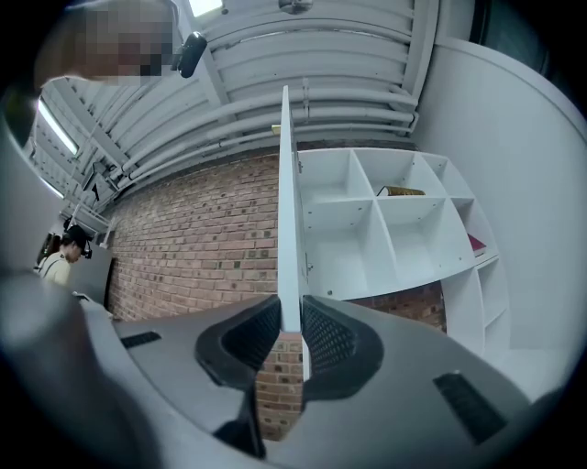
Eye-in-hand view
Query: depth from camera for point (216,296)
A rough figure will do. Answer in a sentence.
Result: The camera sees point (216,296) at a depth of 67 cm.
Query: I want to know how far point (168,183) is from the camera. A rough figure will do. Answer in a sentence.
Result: The depth of point (168,183) is 125 cm.
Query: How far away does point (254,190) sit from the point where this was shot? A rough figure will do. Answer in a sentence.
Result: The camera sees point (254,190) at a depth of 97 cm.
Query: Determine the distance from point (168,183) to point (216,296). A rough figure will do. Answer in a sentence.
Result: The real-world distance between point (168,183) and point (216,296) is approximately 151 cm.
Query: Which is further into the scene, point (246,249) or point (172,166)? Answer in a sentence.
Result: Between point (246,249) and point (172,166), the greater distance from the camera belongs to point (172,166).
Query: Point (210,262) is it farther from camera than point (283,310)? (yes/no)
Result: yes
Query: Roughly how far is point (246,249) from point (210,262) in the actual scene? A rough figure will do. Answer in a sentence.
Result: From point (246,249) to point (210,262) it is 25 cm.
